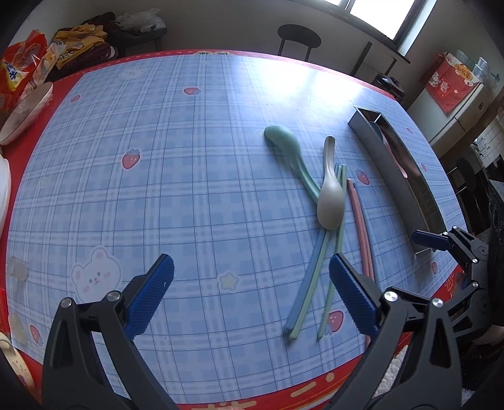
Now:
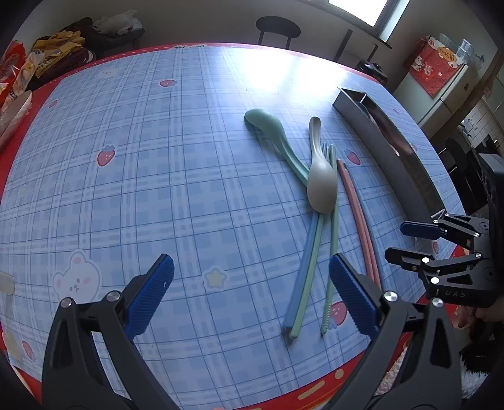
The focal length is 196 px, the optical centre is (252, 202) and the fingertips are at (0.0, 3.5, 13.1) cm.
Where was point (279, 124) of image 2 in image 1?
[296, 142]
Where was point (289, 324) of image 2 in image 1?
[290, 326]
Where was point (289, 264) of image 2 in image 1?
[295, 273]
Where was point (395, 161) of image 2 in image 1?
[403, 183]
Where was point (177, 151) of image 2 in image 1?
[200, 161]
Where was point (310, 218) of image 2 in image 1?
[317, 233]
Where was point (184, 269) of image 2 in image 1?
[201, 271]
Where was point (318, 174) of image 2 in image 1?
[328, 193]
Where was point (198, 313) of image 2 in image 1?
[210, 311]
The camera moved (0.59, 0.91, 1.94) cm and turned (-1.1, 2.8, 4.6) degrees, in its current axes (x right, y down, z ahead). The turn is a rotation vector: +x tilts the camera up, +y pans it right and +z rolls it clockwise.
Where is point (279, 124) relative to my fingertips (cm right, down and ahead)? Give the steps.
Same point in image 1: (296, 142)
Lens distortion: too large to triangulate
Depth by eye ≈ 21.7 cm
Right of the camera ≈ 3.1 cm
Down from the camera ≈ -9.2 cm
From the fingertips = (right, down, depth) − fingertips = (3.1, -9.2, 21.7) − (0.0, 3.5, 13.1) = (3.1, -12.7, 8.6) cm
Between the fingers? no
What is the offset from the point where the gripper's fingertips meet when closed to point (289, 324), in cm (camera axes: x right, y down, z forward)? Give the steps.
Same point in image 1: (290, 326)
Lens distortion: too large to triangulate
Depth by eye ≈ 13.4 cm
Right of the camera ≈ 3.0 cm
Down from the camera ≈ 9.8 cm
From the fingertips = (right, down, depth) − fingertips = (3.0, 9.8, 13.4) − (0.0, 3.5, 13.1) = (3.0, 6.3, 0.3) cm
Between the fingers? no
